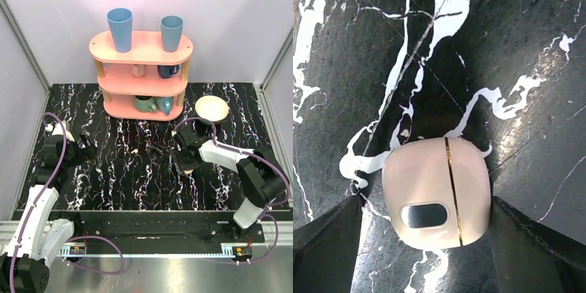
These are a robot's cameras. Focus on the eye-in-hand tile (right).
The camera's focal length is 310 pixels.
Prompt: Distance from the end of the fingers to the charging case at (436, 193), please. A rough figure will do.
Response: 3 cm.

